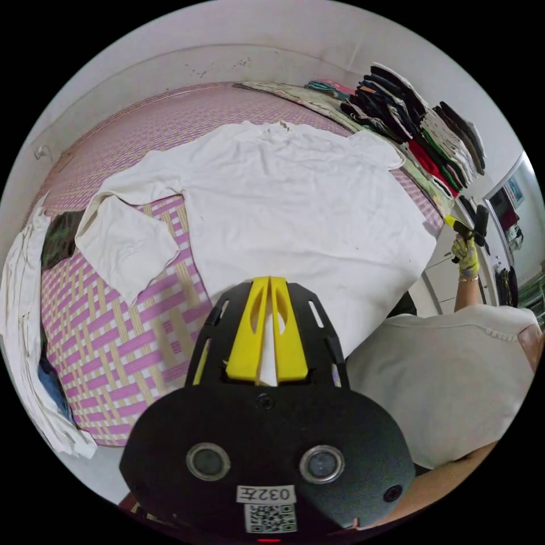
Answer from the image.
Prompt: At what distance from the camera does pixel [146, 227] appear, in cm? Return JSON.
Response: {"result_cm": 18.5}

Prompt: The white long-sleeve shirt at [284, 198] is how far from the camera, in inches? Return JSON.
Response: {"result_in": 10.0}

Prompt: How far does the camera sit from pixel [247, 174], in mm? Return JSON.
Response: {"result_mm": 265}

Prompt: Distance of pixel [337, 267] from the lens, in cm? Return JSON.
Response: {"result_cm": 22.3}

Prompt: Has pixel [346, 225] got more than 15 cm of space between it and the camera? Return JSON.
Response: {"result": true}

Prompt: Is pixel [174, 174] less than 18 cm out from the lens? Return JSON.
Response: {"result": false}

